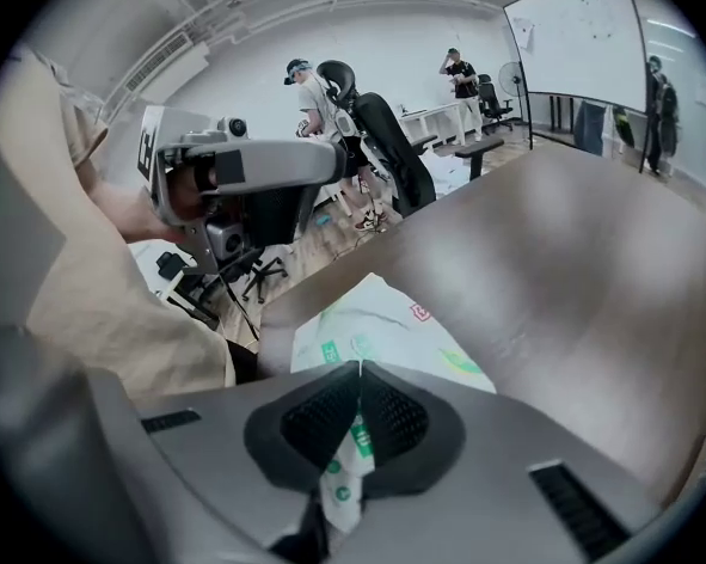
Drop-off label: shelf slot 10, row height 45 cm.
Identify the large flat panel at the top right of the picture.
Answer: A whiteboard
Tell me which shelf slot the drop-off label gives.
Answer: The label gives shelf slot 10.
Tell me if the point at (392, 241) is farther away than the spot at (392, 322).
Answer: Yes.
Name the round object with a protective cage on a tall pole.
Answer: A standing fan
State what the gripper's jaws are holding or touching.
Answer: A white plastic bag with green print
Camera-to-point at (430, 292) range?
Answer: The range from the camera to the point at (430, 292) is 18.1 centimetres.
